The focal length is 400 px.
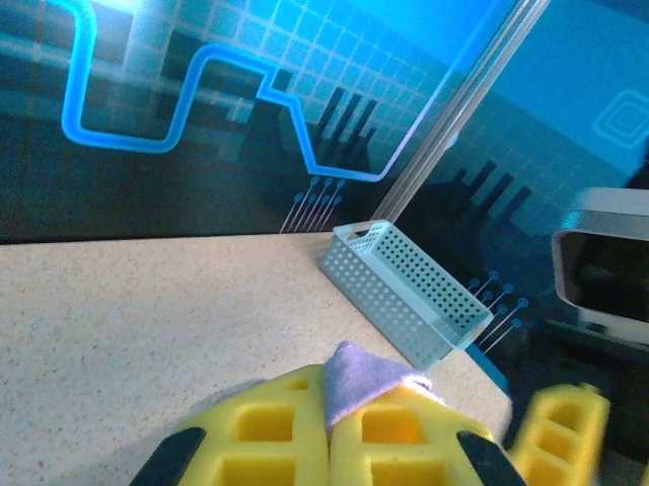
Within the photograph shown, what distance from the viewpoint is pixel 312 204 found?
77.3 cm

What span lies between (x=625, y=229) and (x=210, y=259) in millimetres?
560

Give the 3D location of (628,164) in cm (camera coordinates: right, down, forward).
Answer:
(49.2, -12.6, 63.3)

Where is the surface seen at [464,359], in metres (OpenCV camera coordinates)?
(0.263, 0.221, 0.737)

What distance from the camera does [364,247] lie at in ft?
2.779

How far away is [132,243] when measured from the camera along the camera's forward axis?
558 mm

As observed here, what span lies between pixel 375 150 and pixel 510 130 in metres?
0.261

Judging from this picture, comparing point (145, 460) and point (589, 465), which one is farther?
point (145, 460)

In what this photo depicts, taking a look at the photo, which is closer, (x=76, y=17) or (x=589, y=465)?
(x=589, y=465)

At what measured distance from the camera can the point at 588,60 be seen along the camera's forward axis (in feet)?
2.177

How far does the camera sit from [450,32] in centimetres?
66.8

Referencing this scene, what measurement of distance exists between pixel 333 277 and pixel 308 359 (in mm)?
202

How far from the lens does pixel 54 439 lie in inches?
13.13

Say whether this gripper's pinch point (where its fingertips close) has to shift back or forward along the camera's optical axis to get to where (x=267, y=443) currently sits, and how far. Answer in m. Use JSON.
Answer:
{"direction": "back", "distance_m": 0.033}

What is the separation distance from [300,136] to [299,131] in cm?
1.1

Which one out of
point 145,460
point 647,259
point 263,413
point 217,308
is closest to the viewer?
point 263,413

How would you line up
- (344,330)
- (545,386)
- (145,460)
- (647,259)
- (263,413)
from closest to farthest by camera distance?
(263,413), (647,259), (545,386), (145,460), (344,330)

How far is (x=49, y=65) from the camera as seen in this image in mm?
373

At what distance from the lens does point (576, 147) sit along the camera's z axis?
0.681m

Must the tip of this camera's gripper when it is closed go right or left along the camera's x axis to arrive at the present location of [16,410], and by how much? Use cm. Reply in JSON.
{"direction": "left", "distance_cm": 26.7}

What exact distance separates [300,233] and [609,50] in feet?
2.034

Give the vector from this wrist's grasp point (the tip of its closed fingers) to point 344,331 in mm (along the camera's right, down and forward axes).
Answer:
(30, 108, 538)

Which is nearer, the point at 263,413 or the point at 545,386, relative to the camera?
the point at 263,413

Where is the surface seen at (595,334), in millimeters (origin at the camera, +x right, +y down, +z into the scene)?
(111, 38, 159)

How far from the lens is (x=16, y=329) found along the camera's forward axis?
0.389 meters

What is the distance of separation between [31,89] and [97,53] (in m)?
0.071

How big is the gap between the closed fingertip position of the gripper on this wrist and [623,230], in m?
0.104
